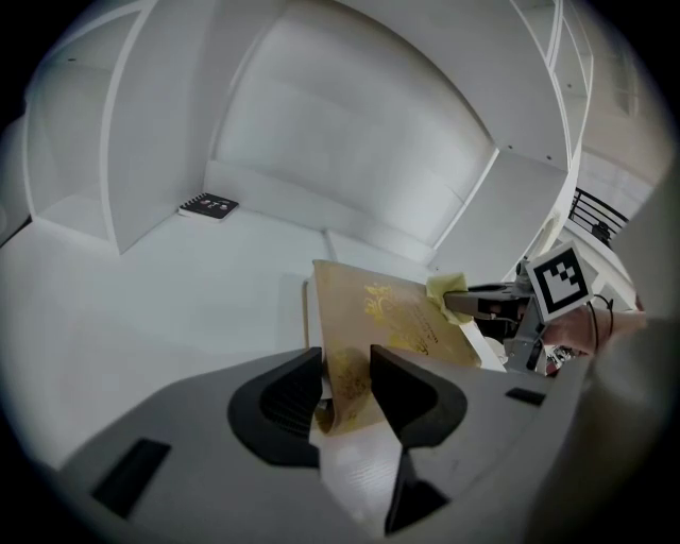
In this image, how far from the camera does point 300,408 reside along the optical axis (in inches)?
2.67

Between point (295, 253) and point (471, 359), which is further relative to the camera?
point (295, 253)

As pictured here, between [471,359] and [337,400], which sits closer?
[337,400]

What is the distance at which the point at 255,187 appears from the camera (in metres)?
0.29

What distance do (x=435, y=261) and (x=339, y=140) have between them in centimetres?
48.2

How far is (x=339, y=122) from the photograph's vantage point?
268mm

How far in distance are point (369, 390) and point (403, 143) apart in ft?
1.54

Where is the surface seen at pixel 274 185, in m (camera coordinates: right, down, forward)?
(-0.141, -0.176, 0.295)

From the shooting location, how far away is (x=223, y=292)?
141 mm

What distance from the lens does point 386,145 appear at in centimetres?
31.3

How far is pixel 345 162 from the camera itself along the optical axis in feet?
1.06

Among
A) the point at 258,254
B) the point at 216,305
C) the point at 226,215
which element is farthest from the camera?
the point at 226,215

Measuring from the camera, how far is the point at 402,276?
356 mm

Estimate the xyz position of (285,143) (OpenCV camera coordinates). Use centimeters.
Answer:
(-12.0, -26.4, 27.2)

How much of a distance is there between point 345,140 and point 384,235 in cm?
26.0

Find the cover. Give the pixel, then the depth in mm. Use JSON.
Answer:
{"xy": [393, 313], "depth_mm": 163}

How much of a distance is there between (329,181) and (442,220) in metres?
0.40

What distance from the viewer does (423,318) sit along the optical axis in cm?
18.1
